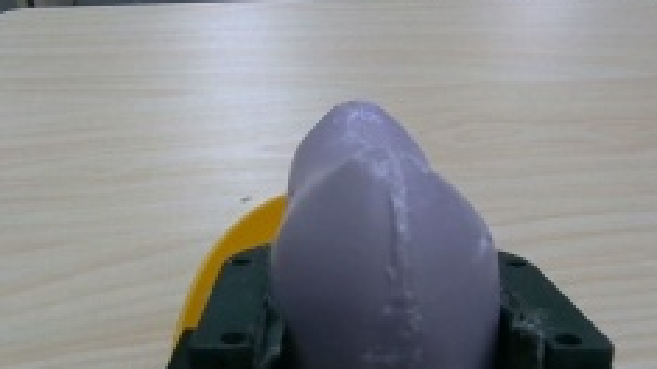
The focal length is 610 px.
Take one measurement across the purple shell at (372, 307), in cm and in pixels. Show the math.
Actual span ≈ 3.0 cm
Edges: (280, 307), (499, 307)
Span in the image = 499 - 280 = 219 px
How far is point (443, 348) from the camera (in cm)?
7.7
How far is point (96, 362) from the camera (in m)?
0.21
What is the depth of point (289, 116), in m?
0.33
